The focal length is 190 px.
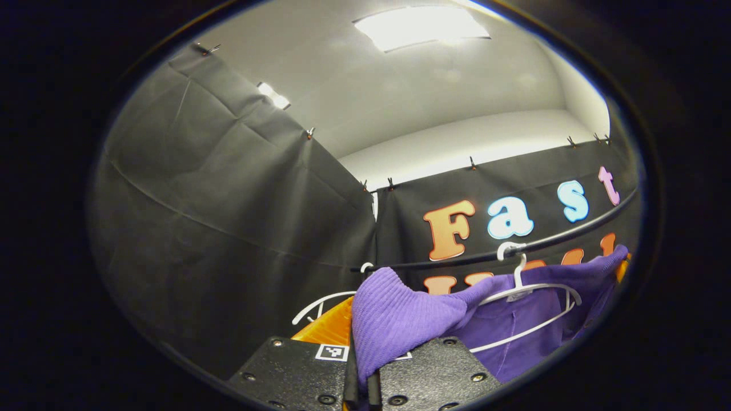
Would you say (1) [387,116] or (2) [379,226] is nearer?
(2) [379,226]

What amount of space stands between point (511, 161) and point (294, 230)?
1.136m

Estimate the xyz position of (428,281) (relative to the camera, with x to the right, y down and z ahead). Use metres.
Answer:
(0.286, 0.369, 0.724)

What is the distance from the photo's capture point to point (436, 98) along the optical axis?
154.8 centimetres

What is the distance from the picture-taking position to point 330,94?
1590mm

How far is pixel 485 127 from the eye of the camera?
4.855 feet

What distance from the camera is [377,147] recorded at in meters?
2.369

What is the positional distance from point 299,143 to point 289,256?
56.6 cm

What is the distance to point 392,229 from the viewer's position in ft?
3.363

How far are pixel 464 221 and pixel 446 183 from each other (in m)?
0.298

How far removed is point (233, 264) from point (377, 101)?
6.777 feet

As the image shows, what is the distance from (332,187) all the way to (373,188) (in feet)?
1.586

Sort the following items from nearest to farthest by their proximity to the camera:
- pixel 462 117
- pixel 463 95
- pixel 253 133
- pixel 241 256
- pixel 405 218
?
pixel 241 256 < pixel 253 133 < pixel 405 218 < pixel 463 95 < pixel 462 117

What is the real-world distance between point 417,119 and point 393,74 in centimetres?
73.2

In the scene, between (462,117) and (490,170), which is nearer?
(490,170)

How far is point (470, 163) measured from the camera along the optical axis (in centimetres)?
91.1

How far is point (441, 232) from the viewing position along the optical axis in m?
0.816

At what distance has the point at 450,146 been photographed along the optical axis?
1.658 m

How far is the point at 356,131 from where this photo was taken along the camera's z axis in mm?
2171

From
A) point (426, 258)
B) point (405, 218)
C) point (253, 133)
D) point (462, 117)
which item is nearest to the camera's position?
point (253, 133)

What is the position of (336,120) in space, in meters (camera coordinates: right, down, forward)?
(-0.346, -1.226, 1.986)

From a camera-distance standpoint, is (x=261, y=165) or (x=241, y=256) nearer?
(x=241, y=256)

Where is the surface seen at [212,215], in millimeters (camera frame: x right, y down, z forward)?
(-398, 20, 355)
